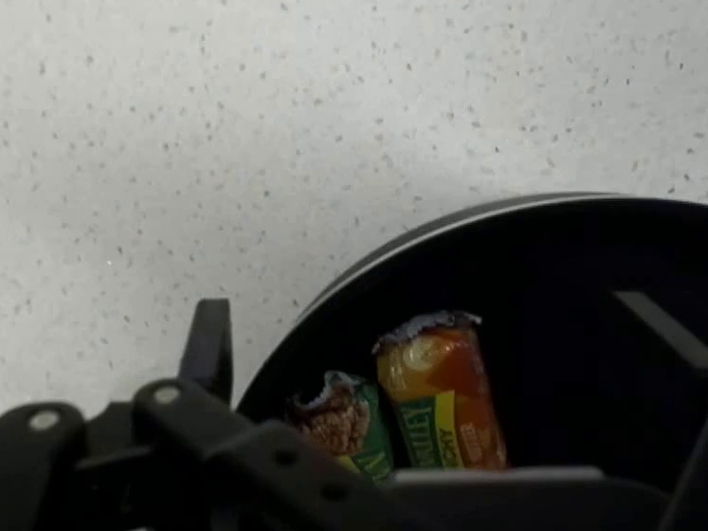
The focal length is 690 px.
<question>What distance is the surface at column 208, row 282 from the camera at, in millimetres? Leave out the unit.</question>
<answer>297</answer>
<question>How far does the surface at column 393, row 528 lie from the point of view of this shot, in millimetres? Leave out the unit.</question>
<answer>79</answer>
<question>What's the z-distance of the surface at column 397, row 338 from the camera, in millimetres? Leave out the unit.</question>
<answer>281</answer>
